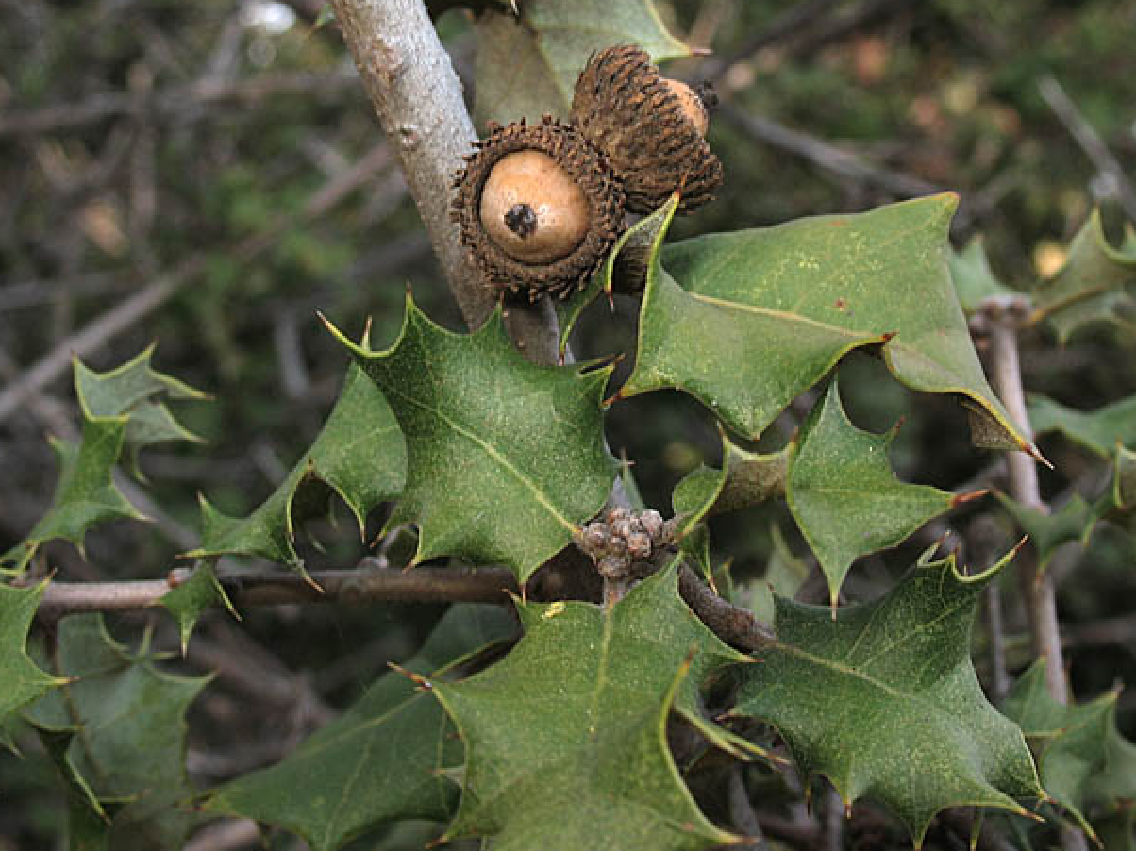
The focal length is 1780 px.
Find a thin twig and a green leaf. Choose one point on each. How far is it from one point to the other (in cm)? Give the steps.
Thin twig: pixel (299, 591), depth ≈ 19.2 cm
Green leaf: pixel (810, 312), depth ≈ 16.6 cm
Difference in the image plane ≈ 6.0 cm
Depth difference = 19.2 - 16.6 = 2.6 cm
Distance = √(difference in the image plane² + depth difference²) = √(6.0² + 2.6²) = 6.5 cm
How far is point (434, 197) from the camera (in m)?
0.183
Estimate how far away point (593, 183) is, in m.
0.176
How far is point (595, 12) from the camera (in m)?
0.202
